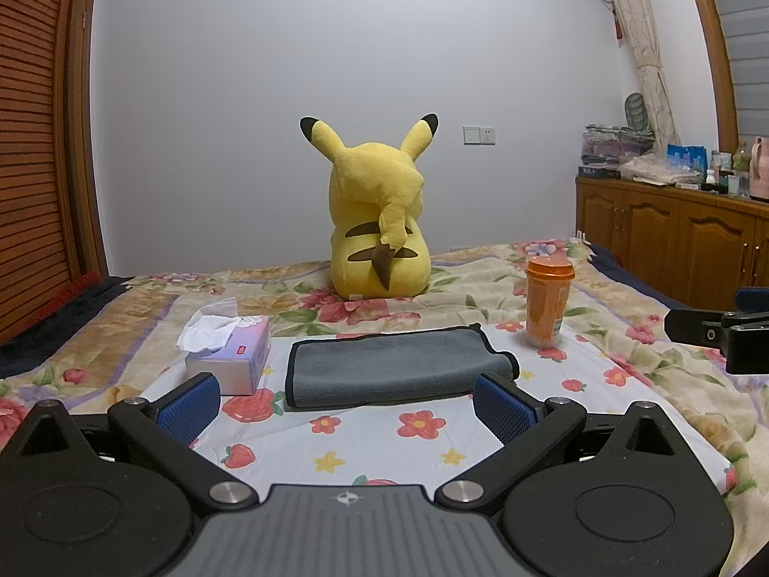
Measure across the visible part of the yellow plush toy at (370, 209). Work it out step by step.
True size: about 35.2 cm
Edges: (369, 142), (373, 297)
Size in the image = sqrt((373 - 369)^2 + (297 - 142)^2) = 155 px
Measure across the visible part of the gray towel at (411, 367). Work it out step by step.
True size: about 30.0 cm
Edges: (286, 378), (515, 358)
Size in the image = sqrt((515 - 286)^2 + (378 - 358)^2) = 230 px
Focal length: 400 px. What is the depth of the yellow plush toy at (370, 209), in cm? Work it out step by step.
Depth = focal length * true size / size in the image = 400 * 35.2 / 155 = 90.8 cm
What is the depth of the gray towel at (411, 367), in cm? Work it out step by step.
Depth = focal length * true size / size in the image = 400 * 30.0 / 230 = 52.2 cm
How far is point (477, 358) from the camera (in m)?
0.531
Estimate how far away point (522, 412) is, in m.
0.106
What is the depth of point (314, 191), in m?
1.820
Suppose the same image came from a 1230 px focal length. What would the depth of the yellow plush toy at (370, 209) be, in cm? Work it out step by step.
Depth = focal length * true size / size in the image = 1230 * 35.2 / 155 = 279.3 cm
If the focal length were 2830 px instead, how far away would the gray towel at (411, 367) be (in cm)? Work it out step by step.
Depth = focal length * true size / size in the image = 2830 * 30.0 / 230 = 369.1 cm
